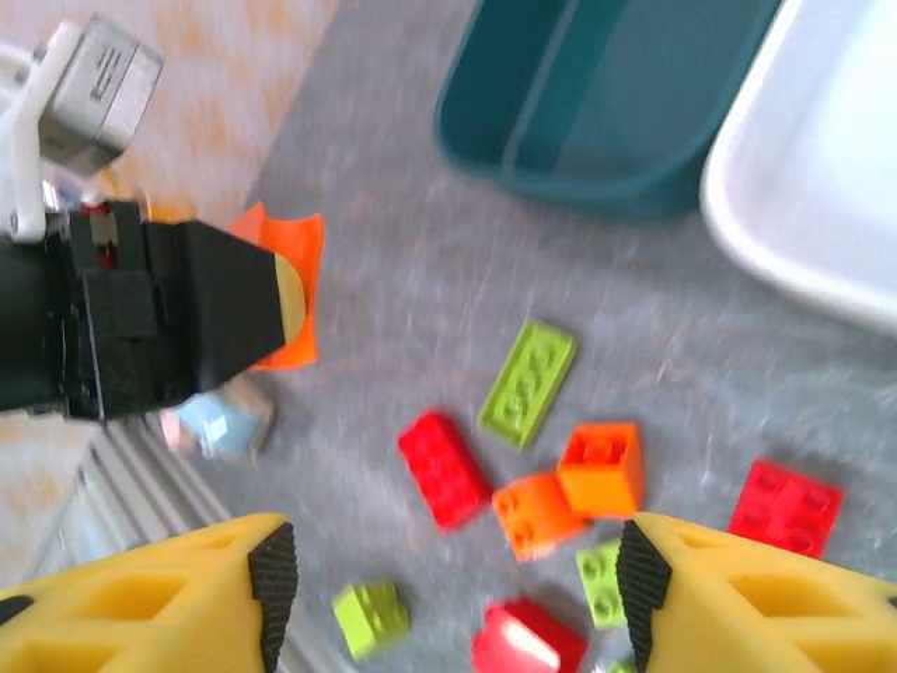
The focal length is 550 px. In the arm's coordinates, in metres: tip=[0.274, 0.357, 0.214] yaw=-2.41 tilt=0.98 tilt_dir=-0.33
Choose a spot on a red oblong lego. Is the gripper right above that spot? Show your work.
Red oblong lego: at (450, 480)
Going straight down, the gripper lands at: (711, 536)
Gap right in the image ≈ -0.127 m
Gap up in the image ≈ 0.031 m
Image right, in the arm's axes = (cos(yaw), sin(yaw)) = (cos(-2.41), sin(-2.41)) = (-0.744, -0.668)
Image up, in the arm's axes = (-sin(yaw), cos(yaw)) = (0.668, -0.744)
Move = gap right × image right + gap up × image up = -0.127 × (-0.744, -0.668) + 0.031 × (0.668, -0.744) = (0.115, 0.062) m
Goal = tip + move = (0.274, 0.357) + (0.115, 0.062) = (0.389, 0.419) m
Length of the move = √(0.115² + 0.062²) = 0.131 m
Lined up (within 0.02 m)? 0.131 ≥ 0.02, so no
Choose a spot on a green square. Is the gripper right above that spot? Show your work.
Green square: at (596, 561)
Going straight down, the gripper lands at: (711, 536)
Gap right in the image ≈ -0.045 m
Gap up in the image ≈ -0.010 m
Image right, in the arm's axes = (cos(yaw), sin(yaw)) = (cos(-2.41), sin(-2.41)) = (-0.744, -0.668)
Image up, in the arm's axes = (-sin(yaw), cos(yaw)) = (0.668, -0.744)
Move = gap right × image right + gap up × image up = -0.045 × (-0.744, -0.668) + (-0.010) × (0.668, -0.744) = (0.027, 0.037) m
Goal = tip + move = (0.274, 0.357) + (0.027, 0.037) = (0.301, 0.394) m
Length of the move = √(0.027² + 0.037²) = 0.046 m
Lined up (within 0.02 m)? 0.046 ≥ 0.02, so no
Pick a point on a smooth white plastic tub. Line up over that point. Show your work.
Smooth white plastic tub: at (799, 189)
Going straight down, the gripper lands at: (711, 536)
Gap right in the image ≈ 0.063 m
Gap up in the image ≈ 0.150 m
Image right, in the arm's axes = (cos(yaw), sin(yaw)) = (cos(-2.41), sin(-2.41)) = (-0.744, -0.668)
Image up, in the arm's axes = (-sin(yaw), cos(yaw)) = (0.668, -0.744)
Move = gap right × image right + gap up × image up = 0.063 × (-0.744, -0.668) + 0.150 × (0.668, -0.744) = (0.053, -0.154) m
Goal = tip + move = (0.274, 0.357) + (0.053, -0.154) = (0.327, 0.203) m
Length of the move = √(0.053² + (-0.154)²) = 0.163 m
Lined up to begin with (within 0.02 m)? 0.163 ≥ 0.02, so no
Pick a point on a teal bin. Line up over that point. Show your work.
Teal bin: at (580, 104)
Going straight down, the gripper lands at: (711, 536)
Gap right in the image ≈ -0.034 m
Gap up in the image ≈ 0.251 m
Image right, in the arm's axes = (cos(yaw), sin(yaw)) = (cos(-2.41), sin(-2.41)) = (-0.744, -0.668)
Image up, in the arm's axes = (-sin(yaw), cos(yaw)) = (0.668, -0.744)
Move = gap right × image right + gap up × image up = -0.034 × (-0.744, -0.668) + 0.251 × (0.668, -0.744) = (0.193, -0.164) m
Goal = tip + move = (0.274, 0.357) + (0.193, -0.164) = (0.467, 0.193) m
Length of the move = √(0.193² + (-0.164)²) = 0.253 m
Lined up to begin with (within 0.02 m)? 0.253 ≥ 0.02, so no
